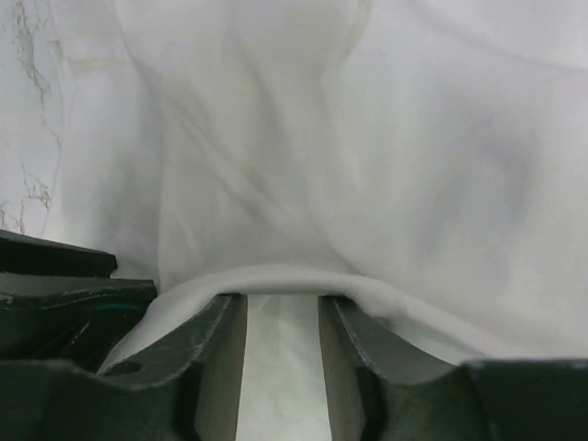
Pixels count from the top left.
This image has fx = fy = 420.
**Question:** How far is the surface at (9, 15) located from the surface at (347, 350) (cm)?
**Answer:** My estimate is 29.0 centimeters.

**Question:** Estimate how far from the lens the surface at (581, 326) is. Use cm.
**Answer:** The camera is 11.7 centimeters from the surface at (581, 326).

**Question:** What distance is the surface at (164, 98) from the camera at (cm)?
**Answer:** Somewhere near 17.9 centimeters.

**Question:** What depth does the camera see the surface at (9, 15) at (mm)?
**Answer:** Its depth is about 251 millimeters.

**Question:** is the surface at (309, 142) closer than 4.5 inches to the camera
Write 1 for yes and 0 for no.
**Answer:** 0

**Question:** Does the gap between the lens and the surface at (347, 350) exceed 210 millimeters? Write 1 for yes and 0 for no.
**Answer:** 0

